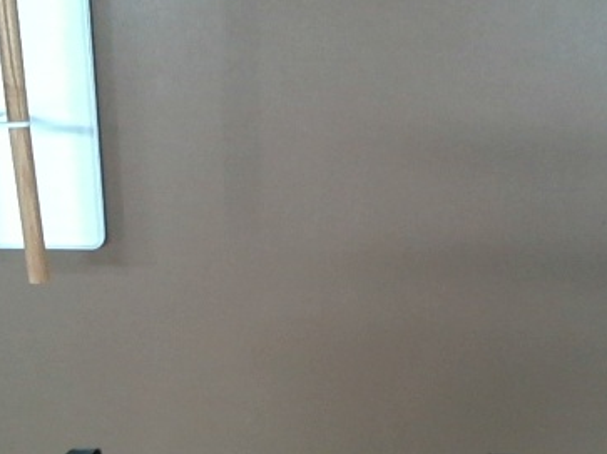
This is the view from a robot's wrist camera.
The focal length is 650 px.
camera to the rack at pixel (15, 116) distance pls
Answer in a sentence.
It's about 46.6 cm away.
From where this photo was taken, how far away is the spot at pixel (594, 344)? Tell me briefly.
Somewhere near 62.7 cm.
Using depth, how far is the spot at pixel (213, 411) from the rack at pixel (15, 116)? Answer in a sentence.
That's roughly 33.3 cm.
distance from the spot at pixel (131, 284) to the spot at pixel (263, 332)? Tell me briefly.
Just about 13.1 cm.
